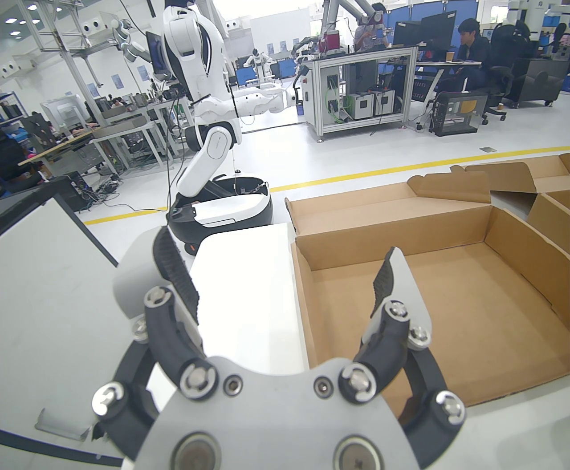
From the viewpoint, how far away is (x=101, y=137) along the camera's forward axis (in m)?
2.792

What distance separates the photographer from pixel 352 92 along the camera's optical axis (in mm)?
2799

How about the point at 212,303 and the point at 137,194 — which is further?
the point at 137,194

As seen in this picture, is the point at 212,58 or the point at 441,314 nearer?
the point at 441,314

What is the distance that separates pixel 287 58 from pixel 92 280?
17.352 feet

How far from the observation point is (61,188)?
2.379 metres

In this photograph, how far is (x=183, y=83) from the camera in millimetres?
899

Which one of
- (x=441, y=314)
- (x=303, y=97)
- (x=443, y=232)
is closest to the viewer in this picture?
(x=441, y=314)

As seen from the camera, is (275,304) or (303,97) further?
(303,97)

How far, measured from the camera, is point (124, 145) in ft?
10.810

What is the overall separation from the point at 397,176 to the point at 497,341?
197.1cm

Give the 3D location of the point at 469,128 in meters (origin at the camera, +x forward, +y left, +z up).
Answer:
(2.336, -2.247, 1.287)

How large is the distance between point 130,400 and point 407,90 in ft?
11.527

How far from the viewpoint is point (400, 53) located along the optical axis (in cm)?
229.9

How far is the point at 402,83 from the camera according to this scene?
8.521 ft

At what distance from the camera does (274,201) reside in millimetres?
1865

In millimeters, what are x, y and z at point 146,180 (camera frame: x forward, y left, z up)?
(2838, 1778, 784)

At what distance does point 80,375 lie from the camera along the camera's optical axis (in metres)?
0.361

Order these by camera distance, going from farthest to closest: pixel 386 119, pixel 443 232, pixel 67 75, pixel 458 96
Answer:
pixel 67 75 → pixel 386 119 → pixel 458 96 → pixel 443 232

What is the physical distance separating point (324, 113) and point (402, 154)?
1.143m

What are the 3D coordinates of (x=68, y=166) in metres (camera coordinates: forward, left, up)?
(2.621, 2.748, 0.944)

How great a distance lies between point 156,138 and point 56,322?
3.462 metres

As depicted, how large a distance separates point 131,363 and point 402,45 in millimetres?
3673
